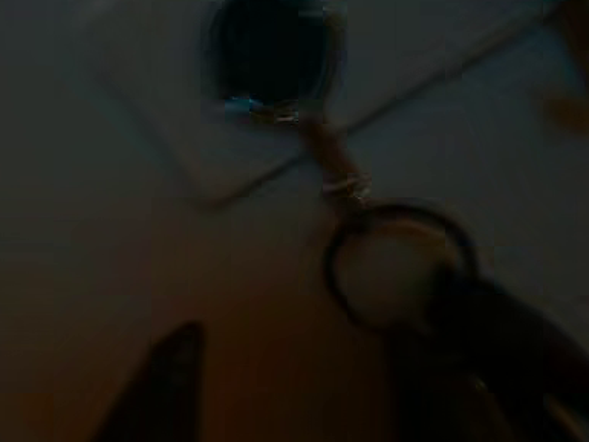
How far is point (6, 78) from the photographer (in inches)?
4.85

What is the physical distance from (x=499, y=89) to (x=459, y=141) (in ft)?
0.034

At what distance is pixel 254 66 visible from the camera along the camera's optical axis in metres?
0.112

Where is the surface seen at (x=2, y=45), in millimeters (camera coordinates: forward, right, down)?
(122, -59, -35)

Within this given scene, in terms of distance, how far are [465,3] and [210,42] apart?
0.044 meters

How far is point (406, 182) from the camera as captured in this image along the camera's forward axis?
113mm

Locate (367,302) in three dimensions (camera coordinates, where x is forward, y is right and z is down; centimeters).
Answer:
(11.5, 1.4, 1.5)

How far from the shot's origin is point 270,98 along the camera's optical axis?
0.369 ft

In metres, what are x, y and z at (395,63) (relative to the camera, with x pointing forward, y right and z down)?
(0.110, 0.017, -0.027)

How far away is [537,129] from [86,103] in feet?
0.273

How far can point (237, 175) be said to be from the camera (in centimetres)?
11.6

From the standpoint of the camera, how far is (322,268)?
0.116 metres

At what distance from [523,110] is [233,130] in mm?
51

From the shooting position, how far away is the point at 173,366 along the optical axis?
0.090 meters

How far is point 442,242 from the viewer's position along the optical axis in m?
0.113

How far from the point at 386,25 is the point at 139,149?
1.98 inches

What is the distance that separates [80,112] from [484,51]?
0.075 metres

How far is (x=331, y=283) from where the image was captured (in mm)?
115
